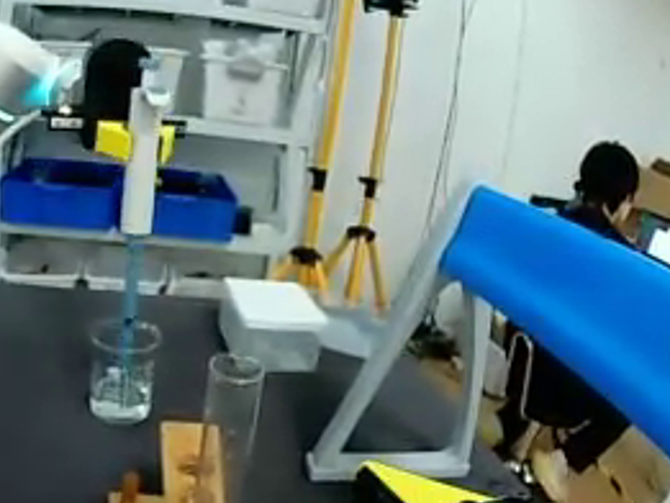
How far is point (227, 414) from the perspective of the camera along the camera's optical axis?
191mm

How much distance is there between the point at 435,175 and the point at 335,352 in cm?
217.2

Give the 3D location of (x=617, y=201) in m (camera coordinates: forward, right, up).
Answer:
(1.505, 0.888, 0.157)

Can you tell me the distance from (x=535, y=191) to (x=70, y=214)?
247.2 centimetres

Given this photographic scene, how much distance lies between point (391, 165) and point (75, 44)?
157.2 centimetres

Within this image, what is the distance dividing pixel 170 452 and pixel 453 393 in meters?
2.197

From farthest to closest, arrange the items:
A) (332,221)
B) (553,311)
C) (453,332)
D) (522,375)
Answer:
(453,332) > (332,221) > (522,375) > (553,311)

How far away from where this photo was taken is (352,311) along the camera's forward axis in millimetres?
767

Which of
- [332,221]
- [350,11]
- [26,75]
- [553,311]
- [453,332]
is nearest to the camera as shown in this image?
[553,311]

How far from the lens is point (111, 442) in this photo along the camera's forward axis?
421 millimetres

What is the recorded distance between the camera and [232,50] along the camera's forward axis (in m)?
1.717

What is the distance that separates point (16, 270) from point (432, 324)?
2.103 m

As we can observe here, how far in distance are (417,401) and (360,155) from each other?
6.722ft

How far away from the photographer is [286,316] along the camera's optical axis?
2.015 ft

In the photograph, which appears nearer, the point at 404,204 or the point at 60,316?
the point at 60,316

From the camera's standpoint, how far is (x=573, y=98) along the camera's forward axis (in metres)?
2.937

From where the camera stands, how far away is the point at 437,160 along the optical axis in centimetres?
273.0

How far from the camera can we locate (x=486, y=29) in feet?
8.669

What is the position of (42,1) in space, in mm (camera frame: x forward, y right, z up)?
(1500, -923, 879)

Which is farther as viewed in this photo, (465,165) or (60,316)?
(465,165)

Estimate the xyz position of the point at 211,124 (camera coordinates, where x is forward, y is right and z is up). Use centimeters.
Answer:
(179.8, -40.9, 44.1)

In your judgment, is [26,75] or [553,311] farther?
[26,75]

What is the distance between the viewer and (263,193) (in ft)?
8.188
